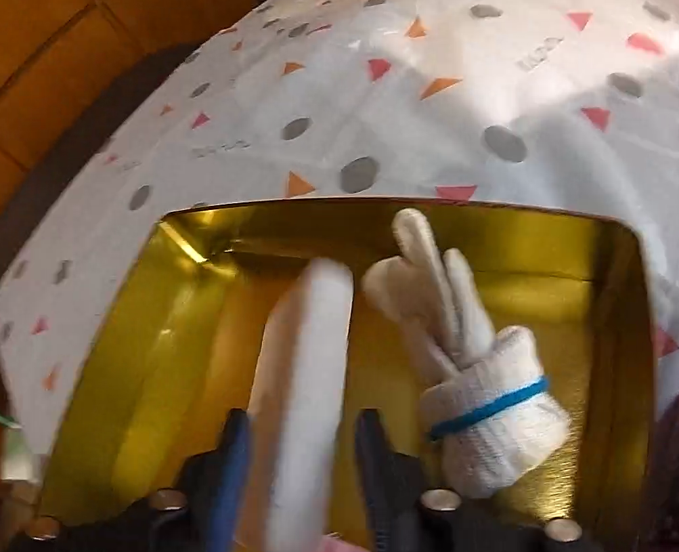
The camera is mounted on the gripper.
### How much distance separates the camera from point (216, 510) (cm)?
7.3 centimetres

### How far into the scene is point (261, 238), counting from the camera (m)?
0.260 metres

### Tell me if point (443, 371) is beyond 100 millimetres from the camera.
yes

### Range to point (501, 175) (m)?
0.236 metres

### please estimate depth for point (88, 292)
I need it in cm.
34.0 centimetres

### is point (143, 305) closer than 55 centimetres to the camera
yes

